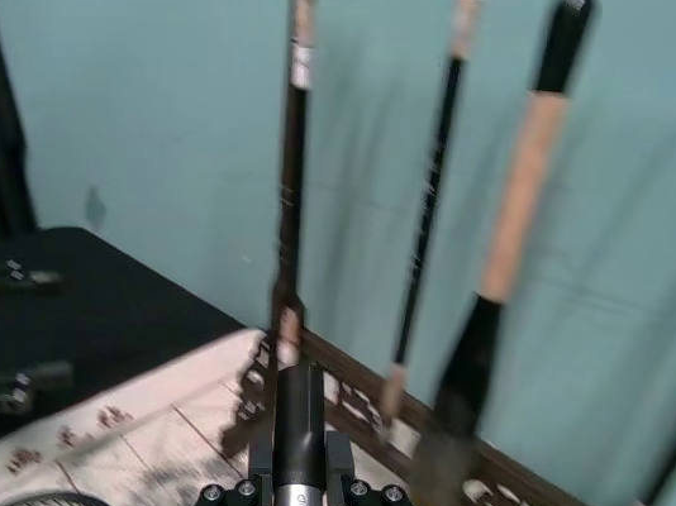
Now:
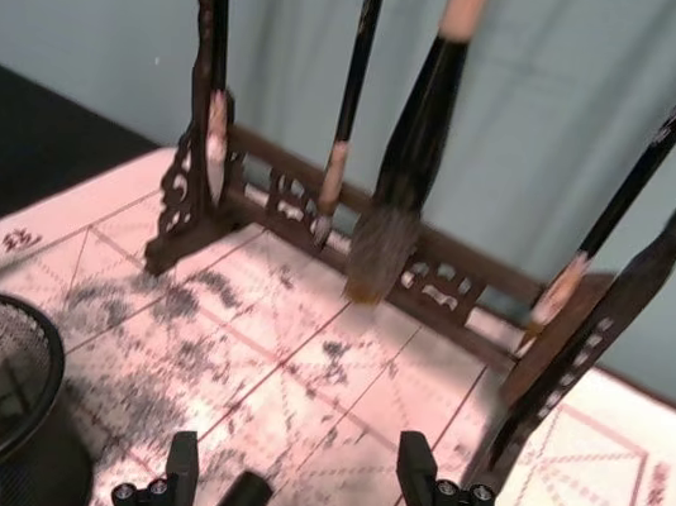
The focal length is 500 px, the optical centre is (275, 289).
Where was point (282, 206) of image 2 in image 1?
[347, 406]
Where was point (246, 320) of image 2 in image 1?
out of view
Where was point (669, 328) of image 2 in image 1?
out of view
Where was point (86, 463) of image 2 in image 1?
out of view
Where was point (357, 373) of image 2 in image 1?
out of view
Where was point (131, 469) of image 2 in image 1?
out of view
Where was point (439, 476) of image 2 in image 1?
out of view
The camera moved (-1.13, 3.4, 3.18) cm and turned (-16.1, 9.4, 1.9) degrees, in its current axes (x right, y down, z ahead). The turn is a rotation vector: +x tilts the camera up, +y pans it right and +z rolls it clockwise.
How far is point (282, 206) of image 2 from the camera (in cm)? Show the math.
Match in image 1: (347, 406)
Lens distortion: small
With the camera's turn undone = (347, 406) rotated by (16.1, -9.4, -1.9) degrees = (265, 262)
Parallax in y = 262 − 206 = 56 px
Pixels from centre = 262 − 289 = -27 px
Depth = (focal length × move down − pixels from centre × move ahead) ÷ parallax = (500 × 3.4 − (-27) × 3.18) ÷ 56 = (1700 − (-85.86)) ÷ 56 = 1785.86 ÷ 56 = 31.9 cm
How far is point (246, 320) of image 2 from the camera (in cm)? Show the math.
Match in image 1: out of view, so can't triangulate
Depth by eye ≈ 33.6 cm
